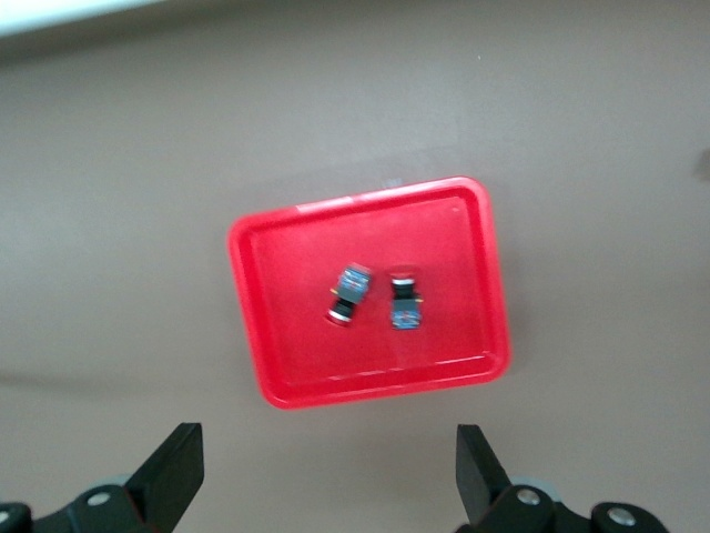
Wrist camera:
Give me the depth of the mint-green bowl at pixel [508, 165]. no mint-green bowl visible
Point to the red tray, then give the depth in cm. [277, 332], 58.7 centimetres
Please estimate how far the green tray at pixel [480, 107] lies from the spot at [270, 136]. no green tray visible
